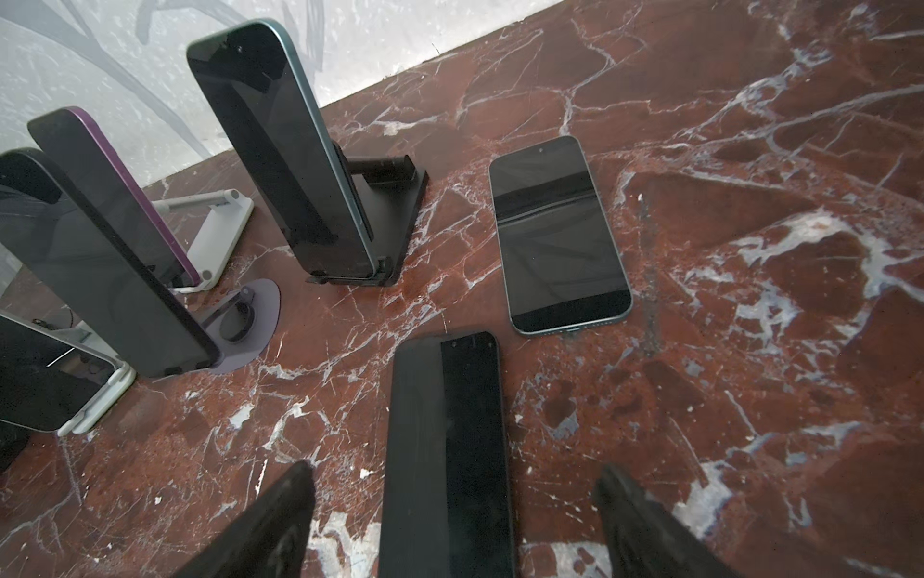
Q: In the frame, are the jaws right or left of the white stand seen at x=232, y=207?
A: Right.
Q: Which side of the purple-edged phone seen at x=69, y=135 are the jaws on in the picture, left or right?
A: Right.
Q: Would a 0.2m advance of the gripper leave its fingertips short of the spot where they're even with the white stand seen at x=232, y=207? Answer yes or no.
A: Yes.
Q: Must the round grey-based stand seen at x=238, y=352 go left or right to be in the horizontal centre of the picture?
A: Right.
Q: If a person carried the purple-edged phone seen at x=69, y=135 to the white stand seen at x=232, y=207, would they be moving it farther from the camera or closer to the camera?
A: Farther.
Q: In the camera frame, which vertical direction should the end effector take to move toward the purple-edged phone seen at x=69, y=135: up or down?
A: Up.
